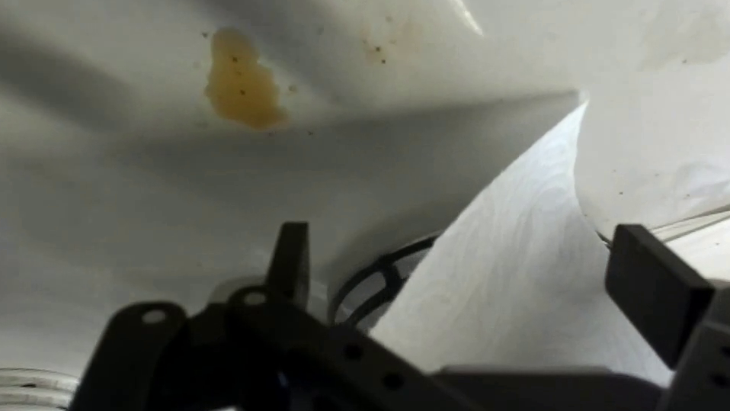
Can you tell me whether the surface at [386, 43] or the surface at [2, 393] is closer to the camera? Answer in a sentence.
It looks like the surface at [386, 43] is nearer.
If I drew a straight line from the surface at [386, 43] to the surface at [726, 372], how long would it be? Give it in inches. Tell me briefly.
Around 4.8 inches.
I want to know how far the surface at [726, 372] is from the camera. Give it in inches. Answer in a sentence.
The depth is 3.5 inches.
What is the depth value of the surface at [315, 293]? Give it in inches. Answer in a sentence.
The camera is 11.3 inches from the surface at [315, 293].
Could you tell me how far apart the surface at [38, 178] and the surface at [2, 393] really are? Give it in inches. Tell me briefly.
Somewhere around 6.5 inches.
